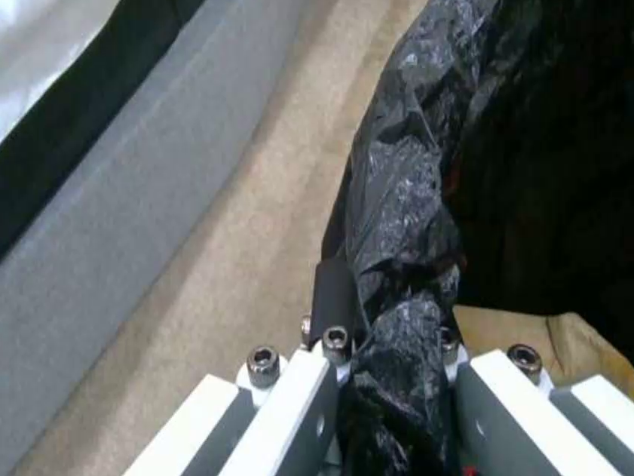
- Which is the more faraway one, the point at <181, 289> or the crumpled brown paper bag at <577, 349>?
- The point at <181, 289>.
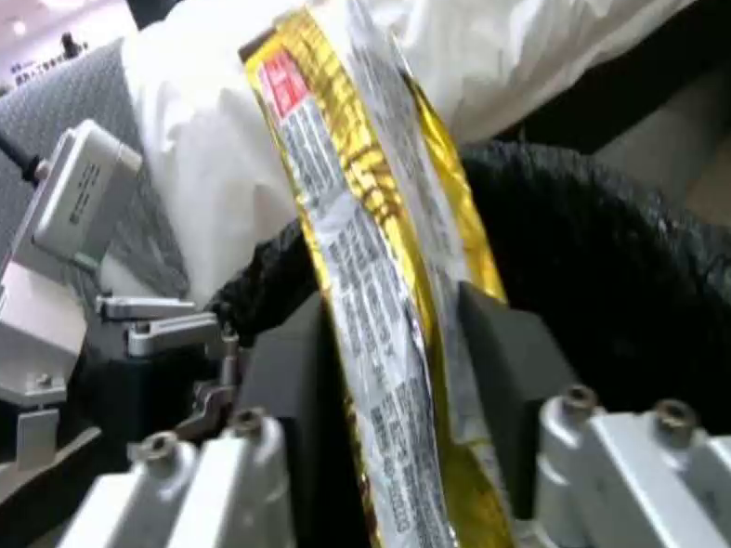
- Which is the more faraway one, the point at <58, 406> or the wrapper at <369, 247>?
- The point at <58, 406>.
